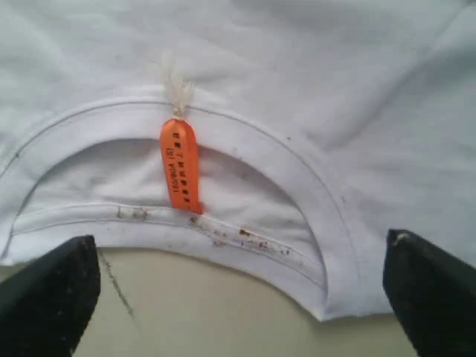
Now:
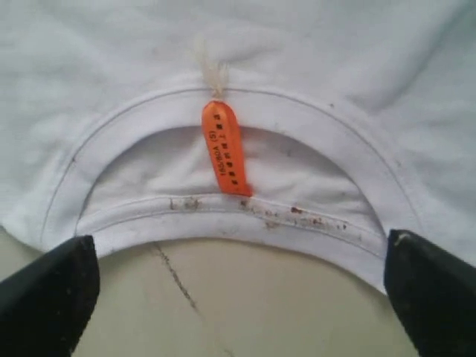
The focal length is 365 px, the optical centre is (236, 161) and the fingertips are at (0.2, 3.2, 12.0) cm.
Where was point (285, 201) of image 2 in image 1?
[235, 222]
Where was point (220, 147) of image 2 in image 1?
[176, 165]
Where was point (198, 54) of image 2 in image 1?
[163, 68]
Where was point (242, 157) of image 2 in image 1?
[197, 175]
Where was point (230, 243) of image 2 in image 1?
[173, 256]
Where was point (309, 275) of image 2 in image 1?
[249, 294]
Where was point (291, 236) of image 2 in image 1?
[237, 256]
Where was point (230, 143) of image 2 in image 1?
[187, 162]
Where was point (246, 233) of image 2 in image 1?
[192, 249]
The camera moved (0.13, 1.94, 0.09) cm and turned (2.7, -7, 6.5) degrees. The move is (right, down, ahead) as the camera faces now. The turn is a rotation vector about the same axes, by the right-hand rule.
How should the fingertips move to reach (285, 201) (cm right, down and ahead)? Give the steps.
Match in image 1: (235, 222)
Lens distortion: small
With the camera's turn undone = (235, 222) rotated by (-2.7, 7, -6.5) degrees = (288, 238)
Parallax in y = 238 − 201 = 37 px
Pixels from centre = 238 − 161 = 77 px
Depth = (focal length × move down − pixels from centre × move ahead) ÷ parallax = (365 × 1.94 − 77 × 0.09) ÷ 37 = (708.1 − 6.93) ÷ 37 = 701.17 ÷ 37 = 19.0 cm
Right of the camera = (x − centre x) × depth ÷ focal length = (285 − 236) × 19.0 ÷ 365 = 2.6 cm
Down from the camera = (y − centre y) × depth ÷ focal length = (201 − 161) × 19.0 ÷ 365 = 2.1 cm
From the fingertips = (right, down, depth) − fingertips = (2.6, 2.1, 19.0) − (0.2, 3.2, 12.0) = (2.4, -1.1, 7.0) cm
Between the fingers? no
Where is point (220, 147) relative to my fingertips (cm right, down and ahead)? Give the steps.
Match in image 1: (176, 165)
Lens distortion: small
With the camera's turn undone = (176, 165) rotated by (-2.7, 7, -6.5) degrees = (223, 186)
Parallax in y = 186 − 147 = 39 px
Pixels from centre = 186 − 161 = 25 px
Depth = (focal length × move down − pixels from centre × move ahead) ÷ parallax = (365 × 1.94 − 25 × 0.09) ÷ 39 = (708.1 − 2.25) ÷ 39 = 705.85 ÷ 39 = 18.1 cm
Right of the camera = (x − centre x) × depth ÷ focal length = (220 − 236) × 18.1 ÷ 365 = -0.8 cm
Down from the camera = (y − centre y) × depth ÷ focal length = (147 − 161) × 18.1 ÷ 365 = -0.7 cm
From the fingertips = (right, down, depth) − fingertips = (-0.8, -0.7, 18.1) − (0.2, 3.2, 12.0) = (-1.0, -3.9, 6.1) cm
Between the fingers? no
